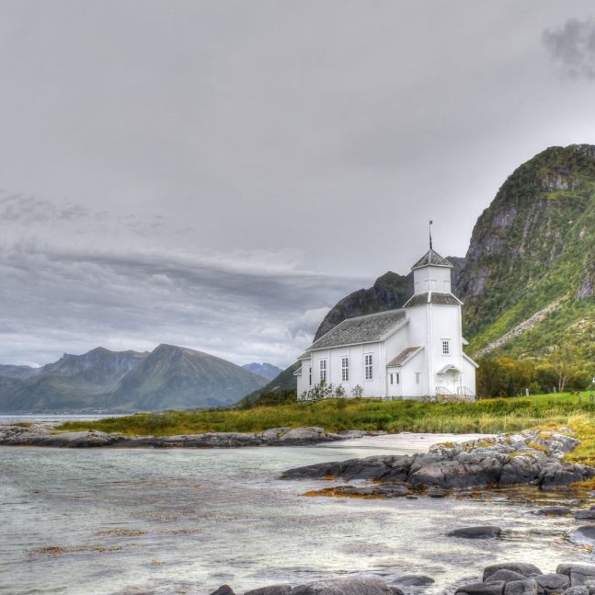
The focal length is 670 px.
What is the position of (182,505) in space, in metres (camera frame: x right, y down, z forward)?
(-3.24, 5.87, 18.78)

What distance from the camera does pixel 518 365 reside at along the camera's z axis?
66311 millimetres

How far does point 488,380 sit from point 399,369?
1041 cm

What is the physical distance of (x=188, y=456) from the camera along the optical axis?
3742cm

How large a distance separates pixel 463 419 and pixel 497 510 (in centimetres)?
2611

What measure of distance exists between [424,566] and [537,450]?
1629 cm

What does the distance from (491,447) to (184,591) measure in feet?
67.4

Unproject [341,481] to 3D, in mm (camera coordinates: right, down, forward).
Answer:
(1594, 6649, 23975)

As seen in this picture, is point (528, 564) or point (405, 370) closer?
point (528, 564)

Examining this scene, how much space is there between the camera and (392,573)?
33.9ft

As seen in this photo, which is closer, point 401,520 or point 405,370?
point 401,520

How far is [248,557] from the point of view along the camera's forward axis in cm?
1171

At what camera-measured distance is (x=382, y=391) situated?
193 feet

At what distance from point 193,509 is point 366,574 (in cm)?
875

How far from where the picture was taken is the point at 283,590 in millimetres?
8527

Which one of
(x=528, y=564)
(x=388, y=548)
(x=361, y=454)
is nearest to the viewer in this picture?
(x=528, y=564)

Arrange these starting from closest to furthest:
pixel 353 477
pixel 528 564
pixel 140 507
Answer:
1. pixel 528 564
2. pixel 140 507
3. pixel 353 477

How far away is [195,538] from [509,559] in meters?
6.27

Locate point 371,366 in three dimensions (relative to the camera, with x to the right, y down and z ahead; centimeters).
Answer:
(676, 630, 6066)

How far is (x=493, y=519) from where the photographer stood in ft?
50.6

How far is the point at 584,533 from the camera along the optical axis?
12.7 m

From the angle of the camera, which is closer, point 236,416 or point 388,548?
point 388,548

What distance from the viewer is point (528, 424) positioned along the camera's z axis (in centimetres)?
3738
